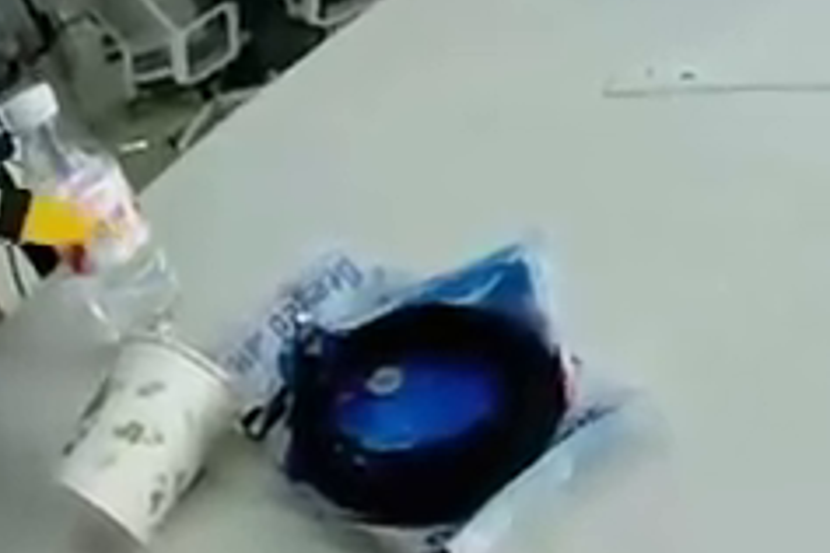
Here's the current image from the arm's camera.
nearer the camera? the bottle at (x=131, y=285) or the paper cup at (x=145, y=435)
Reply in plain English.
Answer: Between the paper cup at (x=145, y=435) and the bottle at (x=131, y=285), the nearer to the camera turns out to be the paper cup.
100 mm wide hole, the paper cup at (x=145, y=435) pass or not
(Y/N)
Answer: Y
